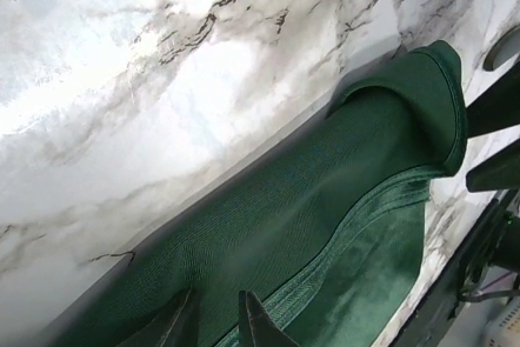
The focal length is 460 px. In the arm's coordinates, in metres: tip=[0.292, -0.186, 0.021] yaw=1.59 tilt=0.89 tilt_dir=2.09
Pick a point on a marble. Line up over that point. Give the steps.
Marble: pixel (50, 102)
Spot straight below the gripper: (204, 295)
Error right in the picture ≈ -0.040 m
Error up in the picture ≈ 0.068 m
Picture right, in the arm's axes = (cos(yaw), sin(yaw)) = (cos(1.59), sin(1.59)) = (-0.019, 1.000)
Picture up, in the arm's axes = (-sin(yaw), cos(yaw)) = (-1.000, -0.019)
Move = error right × picture right + error up × picture up = -0.040 × (-0.019, 1.000) + 0.068 × (-1.000, -0.019) = (-0.067, -0.041) m
New position = tip + move = (0.292, -0.186) + (-0.067, -0.041) = (0.225, -0.227) m
Distance to move = √((-0.067)² + (-0.041)²) = 0.079 m
Lined up before moving (within 0.02 m)? 0.079 ≥ 0.02, so no
